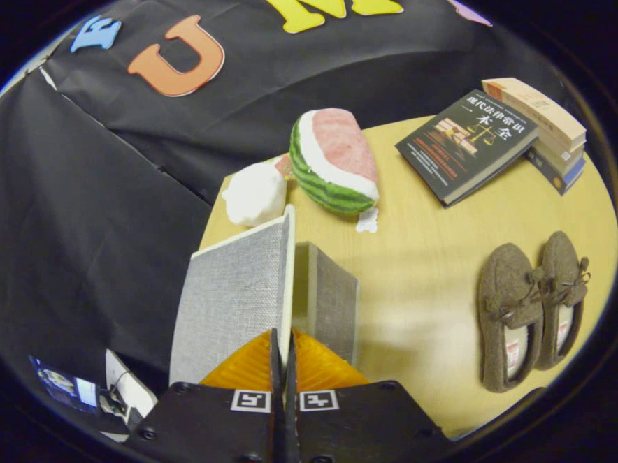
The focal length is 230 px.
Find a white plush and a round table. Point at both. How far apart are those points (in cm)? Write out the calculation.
White plush: pixel (255, 195), depth ≈ 44.6 cm
Round table: pixel (430, 255), depth ≈ 29.5 cm
Offset across the image ≈ 31.3 cm
Depth offset = 44.6 - 29.5 = 15.1 cm
Straight-line distance = √(offset across the image² + depth offset²) = √(31.3² + 15.1²) = 34.8 cm
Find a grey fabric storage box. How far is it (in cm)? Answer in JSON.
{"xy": [333, 298], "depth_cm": 23.5}
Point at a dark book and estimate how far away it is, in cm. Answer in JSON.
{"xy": [465, 145], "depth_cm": 26.6}
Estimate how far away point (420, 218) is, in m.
0.34
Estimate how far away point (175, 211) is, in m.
0.90
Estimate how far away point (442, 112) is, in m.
0.31
